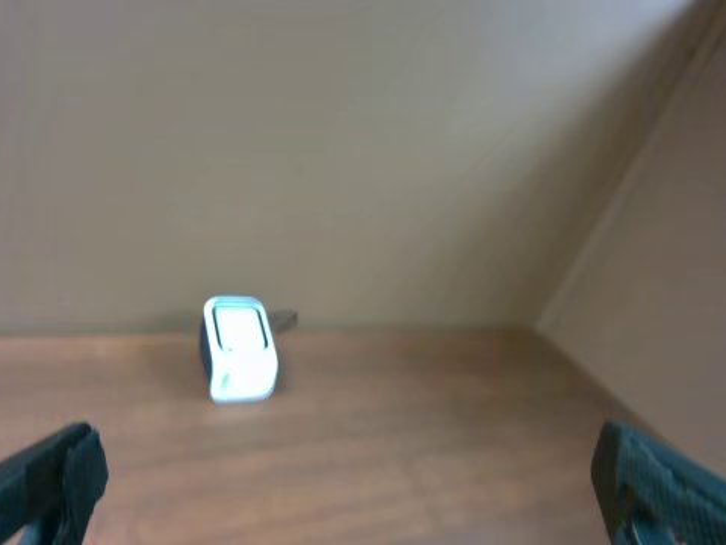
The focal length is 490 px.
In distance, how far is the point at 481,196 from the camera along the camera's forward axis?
2.865ft

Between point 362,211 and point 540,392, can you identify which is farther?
point 540,392

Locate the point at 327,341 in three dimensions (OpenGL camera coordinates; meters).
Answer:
(-0.061, -0.117, -0.837)

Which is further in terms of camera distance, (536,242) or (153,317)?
(536,242)

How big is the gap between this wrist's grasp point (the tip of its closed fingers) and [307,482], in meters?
0.53

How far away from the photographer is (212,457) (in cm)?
56.2

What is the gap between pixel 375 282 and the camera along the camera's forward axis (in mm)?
870

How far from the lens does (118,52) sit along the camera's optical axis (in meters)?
0.51

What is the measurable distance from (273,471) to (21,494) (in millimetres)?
546

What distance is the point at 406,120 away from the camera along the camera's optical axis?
28.28 inches

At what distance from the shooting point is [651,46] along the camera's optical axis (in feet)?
2.82

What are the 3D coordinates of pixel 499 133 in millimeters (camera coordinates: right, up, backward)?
(224, 227, -812)

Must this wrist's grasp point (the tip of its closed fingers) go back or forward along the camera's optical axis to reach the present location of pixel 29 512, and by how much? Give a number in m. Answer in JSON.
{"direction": "back", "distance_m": 0.022}

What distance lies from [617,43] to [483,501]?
2.470ft

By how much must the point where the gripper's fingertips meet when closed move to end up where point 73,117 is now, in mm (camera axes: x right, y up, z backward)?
(-313, 203, -429)

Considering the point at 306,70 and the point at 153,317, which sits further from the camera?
the point at 153,317

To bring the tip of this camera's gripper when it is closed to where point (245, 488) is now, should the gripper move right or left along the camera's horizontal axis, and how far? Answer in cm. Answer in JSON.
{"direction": "left", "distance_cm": 12.8}

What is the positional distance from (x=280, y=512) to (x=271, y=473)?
0.05 m

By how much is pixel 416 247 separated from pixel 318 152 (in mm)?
272

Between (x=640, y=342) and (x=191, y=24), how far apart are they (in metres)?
0.96

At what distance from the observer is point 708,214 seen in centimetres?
89.5

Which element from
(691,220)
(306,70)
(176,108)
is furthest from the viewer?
(691,220)

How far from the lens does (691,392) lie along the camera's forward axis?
0.90 meters

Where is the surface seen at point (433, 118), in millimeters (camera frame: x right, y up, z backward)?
(105, 230, -739)

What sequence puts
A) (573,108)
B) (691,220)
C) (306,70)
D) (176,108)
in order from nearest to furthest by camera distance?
(176,108), (306,70), (573,108), (691,220)

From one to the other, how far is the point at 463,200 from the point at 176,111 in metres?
0.49

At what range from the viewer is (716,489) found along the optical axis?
0.07m
